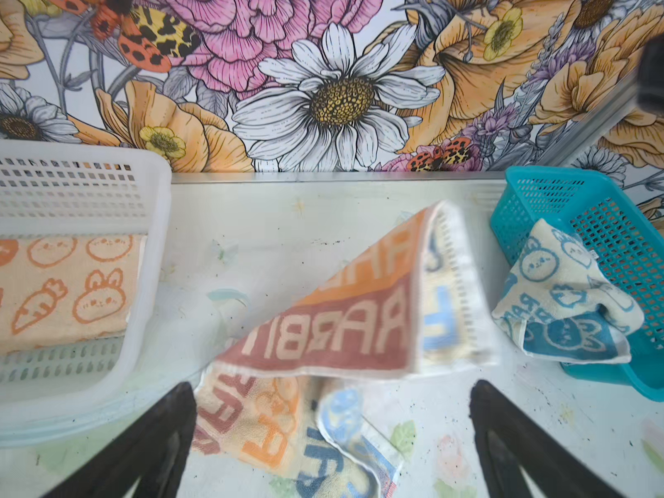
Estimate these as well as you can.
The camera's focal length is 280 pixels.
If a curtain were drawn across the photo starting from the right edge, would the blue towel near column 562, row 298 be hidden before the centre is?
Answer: yes
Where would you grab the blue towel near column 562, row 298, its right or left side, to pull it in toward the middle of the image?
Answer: left
